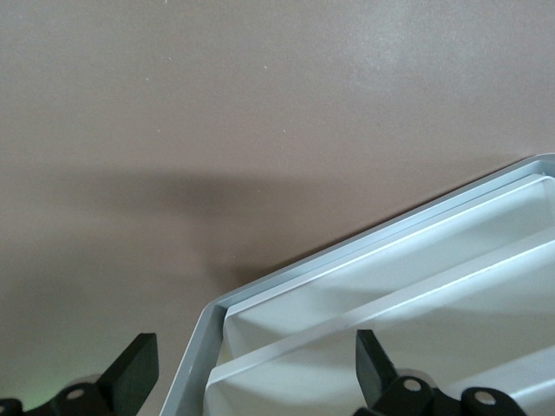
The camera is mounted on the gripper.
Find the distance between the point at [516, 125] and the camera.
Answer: about 23.8 centimeters
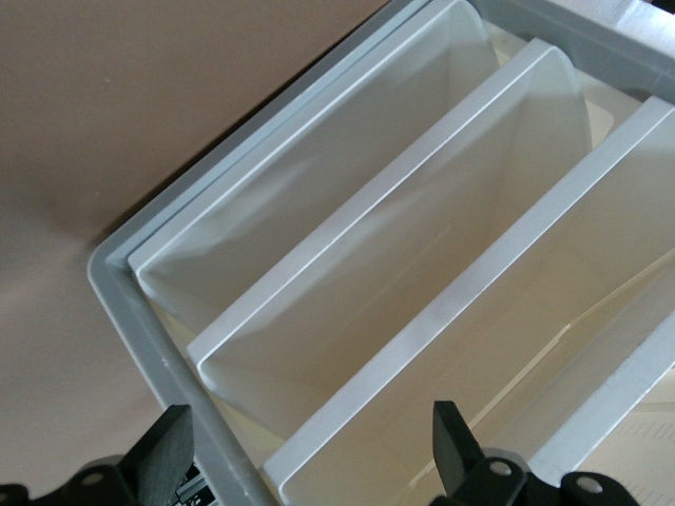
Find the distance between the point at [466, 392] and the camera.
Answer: about 48.9 centimeters
